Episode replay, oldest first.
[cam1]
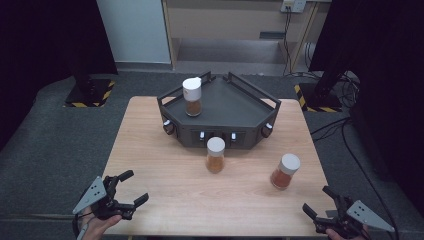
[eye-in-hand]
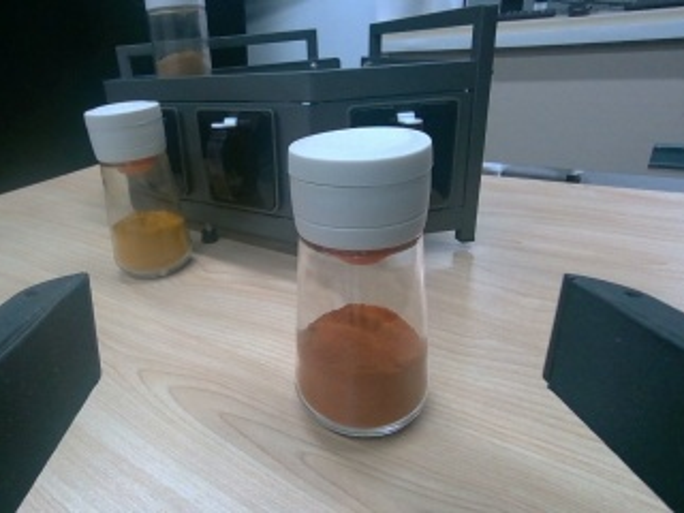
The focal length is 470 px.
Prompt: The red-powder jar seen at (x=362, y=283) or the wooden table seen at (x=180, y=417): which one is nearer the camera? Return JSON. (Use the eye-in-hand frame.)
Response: {"answer": "red-powder jar"}

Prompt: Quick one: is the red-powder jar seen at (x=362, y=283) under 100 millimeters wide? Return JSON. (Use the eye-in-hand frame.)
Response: {"answer": true}

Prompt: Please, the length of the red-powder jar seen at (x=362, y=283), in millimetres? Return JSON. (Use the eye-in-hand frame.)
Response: {"answer_mm": 152}

